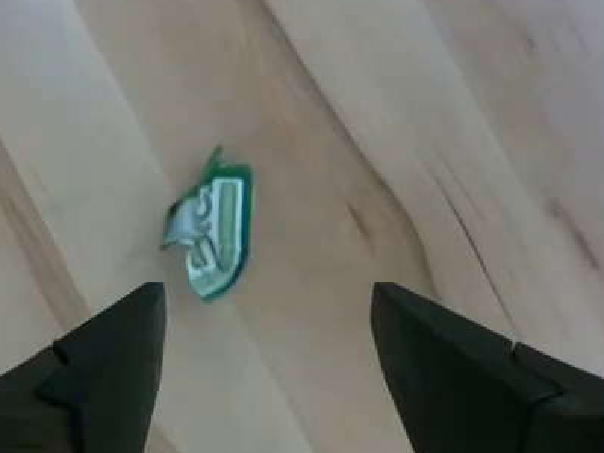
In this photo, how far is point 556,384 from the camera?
0.223 ft

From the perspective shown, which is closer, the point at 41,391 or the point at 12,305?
the point at 41,391

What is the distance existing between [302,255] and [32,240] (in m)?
0.09

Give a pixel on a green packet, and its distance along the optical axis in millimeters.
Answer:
[212, 240], 139 millimeters

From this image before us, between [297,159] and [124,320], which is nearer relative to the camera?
[124,320]

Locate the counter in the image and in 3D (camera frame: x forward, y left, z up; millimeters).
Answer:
[479, 135], at (143, -48, 25)

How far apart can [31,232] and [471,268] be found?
0.446 feet

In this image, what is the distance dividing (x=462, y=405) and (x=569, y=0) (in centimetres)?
11.5

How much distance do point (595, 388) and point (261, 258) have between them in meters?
0.10

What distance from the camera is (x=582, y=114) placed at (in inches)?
5.55

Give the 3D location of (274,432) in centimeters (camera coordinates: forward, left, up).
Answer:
(15.2, 0.9, -6.4)

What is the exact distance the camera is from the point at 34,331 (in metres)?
0.15

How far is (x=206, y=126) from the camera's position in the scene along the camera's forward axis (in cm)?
14.5

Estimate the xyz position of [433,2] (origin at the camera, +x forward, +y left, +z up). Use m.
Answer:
(0.140, -0.035, 0.061)

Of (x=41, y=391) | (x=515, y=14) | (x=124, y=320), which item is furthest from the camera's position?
(x=515, y=14)

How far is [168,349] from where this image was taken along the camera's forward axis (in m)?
0.15

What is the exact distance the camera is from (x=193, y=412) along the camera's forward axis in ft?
0.50

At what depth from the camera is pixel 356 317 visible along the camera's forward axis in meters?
0.15

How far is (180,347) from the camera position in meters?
0.15
